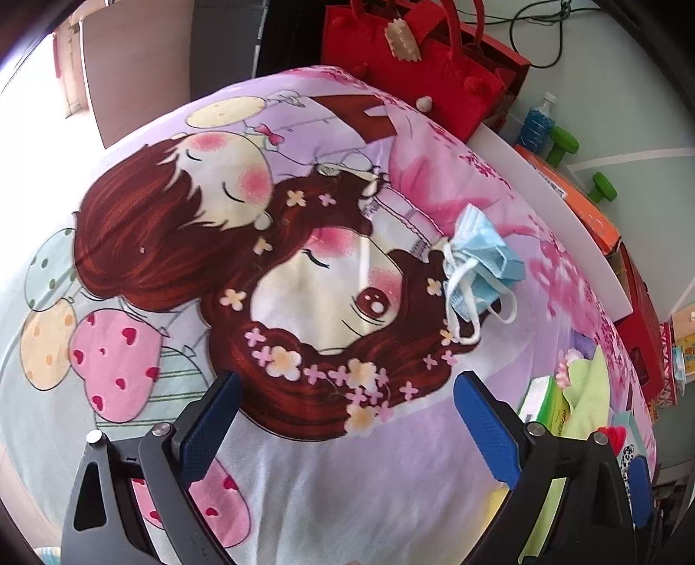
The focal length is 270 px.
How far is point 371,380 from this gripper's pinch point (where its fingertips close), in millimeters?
17

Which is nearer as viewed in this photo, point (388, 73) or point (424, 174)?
point (424, 174)

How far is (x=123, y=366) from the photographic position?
9.8 cm

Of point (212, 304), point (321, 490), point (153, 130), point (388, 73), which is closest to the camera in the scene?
point (321, 490)

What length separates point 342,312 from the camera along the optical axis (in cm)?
14.7

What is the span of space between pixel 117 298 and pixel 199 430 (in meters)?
0.10

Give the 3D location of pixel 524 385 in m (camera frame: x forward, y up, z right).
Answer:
(0.163, -0.066, 0.136)

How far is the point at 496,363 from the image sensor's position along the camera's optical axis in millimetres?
163

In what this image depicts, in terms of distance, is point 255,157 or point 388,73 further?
point 388,73

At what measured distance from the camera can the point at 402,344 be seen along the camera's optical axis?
0.490 ft

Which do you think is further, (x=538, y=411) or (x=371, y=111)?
(x=371, y=111)

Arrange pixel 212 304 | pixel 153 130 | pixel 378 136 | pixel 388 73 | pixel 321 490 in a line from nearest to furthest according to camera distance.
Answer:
pixel 321 490
pixel 212 304
pixel 153 130
pixel 378 136
pixel 388 73

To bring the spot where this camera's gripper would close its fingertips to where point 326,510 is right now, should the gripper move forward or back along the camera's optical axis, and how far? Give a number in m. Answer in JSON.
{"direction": "back", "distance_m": 0.029}

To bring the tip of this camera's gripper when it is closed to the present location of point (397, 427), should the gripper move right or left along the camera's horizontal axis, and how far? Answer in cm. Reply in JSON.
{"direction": "right", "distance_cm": 2.7}

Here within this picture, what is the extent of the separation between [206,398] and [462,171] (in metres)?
0.31

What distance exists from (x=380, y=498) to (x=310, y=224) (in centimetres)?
16.6

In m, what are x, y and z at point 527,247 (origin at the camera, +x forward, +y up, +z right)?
(0.237, 0.056, 0.196)

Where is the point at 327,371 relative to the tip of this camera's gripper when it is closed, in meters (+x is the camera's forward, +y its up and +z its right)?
(0.001, -0.002, -0.009)

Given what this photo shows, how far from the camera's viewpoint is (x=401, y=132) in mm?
244

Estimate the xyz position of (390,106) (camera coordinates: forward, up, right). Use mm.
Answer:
(270, 243, 55)

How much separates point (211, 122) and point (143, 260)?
126mm

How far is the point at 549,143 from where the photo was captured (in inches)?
15.23

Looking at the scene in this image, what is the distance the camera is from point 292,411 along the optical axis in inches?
4.70

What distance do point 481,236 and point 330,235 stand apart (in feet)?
0.35

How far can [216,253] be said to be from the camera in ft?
0.45

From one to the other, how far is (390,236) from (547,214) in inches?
12.00

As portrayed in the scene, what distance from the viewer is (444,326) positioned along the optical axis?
0.537 ft
